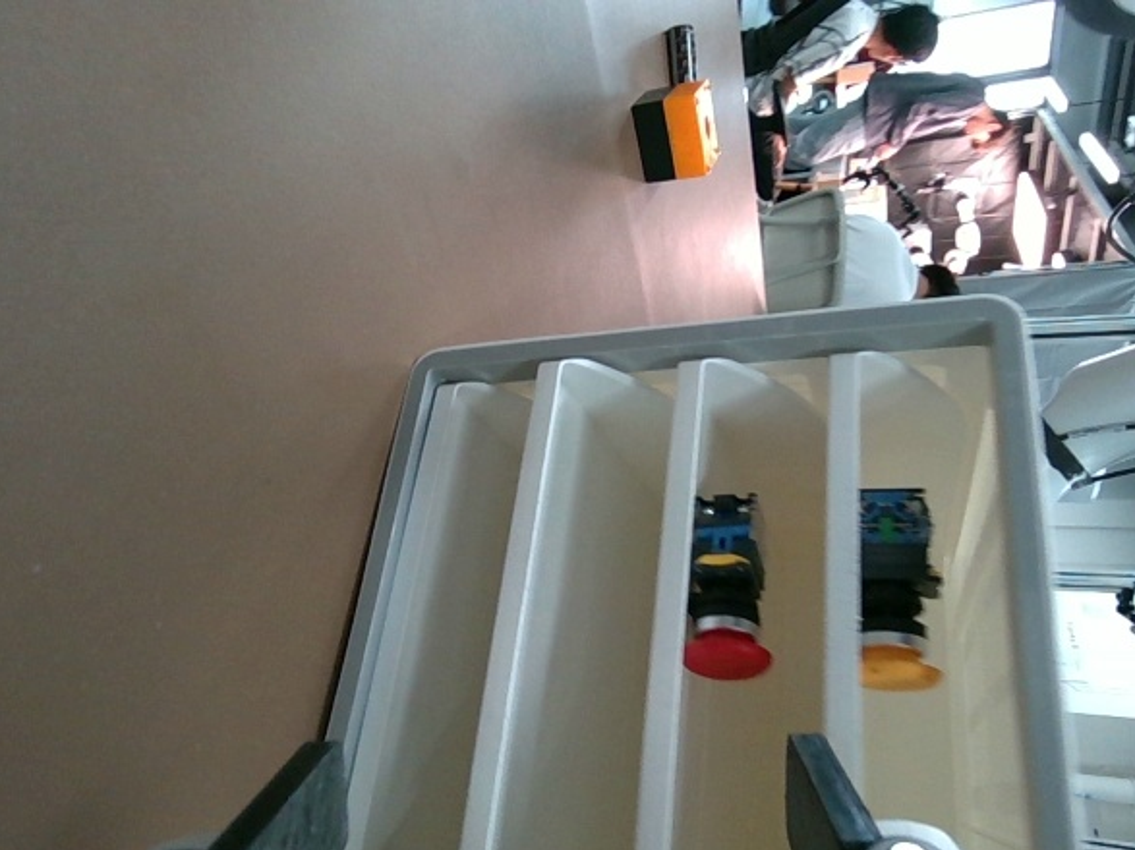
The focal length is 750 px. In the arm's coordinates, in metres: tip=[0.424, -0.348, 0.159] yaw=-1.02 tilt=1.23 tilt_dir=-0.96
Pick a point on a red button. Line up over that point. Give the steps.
Red button: pixel (726, 615)
Going straight down, the gripper lands at: (49, 684)
Error right in the image ≈ 0.158 m
Error up in the image ≈ -0.002 m
Image right, in the arm's axes = (cos(yaw), sin(yaw)) = (cos(-1.02), sin(-1.02)) = (0.523, -0.852)
Image up, in the arm's axes = (-sin(yaw), cos(yaw)) = (0.852, 0.523)
Move = error right × image right + error up × image up = 0.158 × (0.523, -0.852) + (-0.002) × (0.852, 0.523) = (0.081, -0.136) m
Goal = tip + move = (0.424, -0.348) + (0.081, -0.136) = (0.505, -0.484) m
Distance to move = √(0.081² + (-0.136)²) = 0.158 m
Already lined up (within 0.02 m)? 0.158 ≥ 0.02, so no
